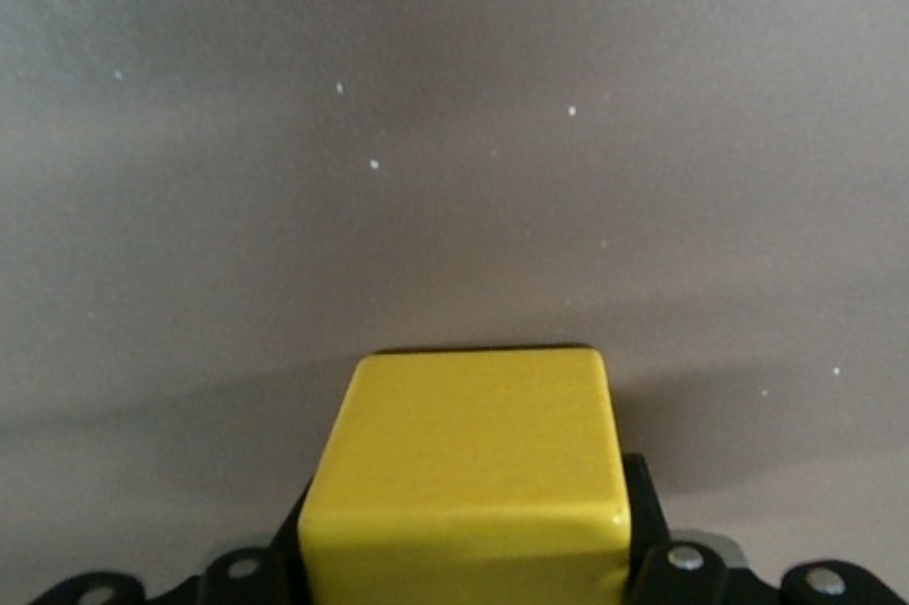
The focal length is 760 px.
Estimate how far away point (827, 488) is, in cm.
17.3
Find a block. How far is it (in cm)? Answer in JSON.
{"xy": [465, 517], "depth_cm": 11.5}
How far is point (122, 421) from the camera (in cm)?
16.2
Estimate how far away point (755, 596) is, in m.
0.11
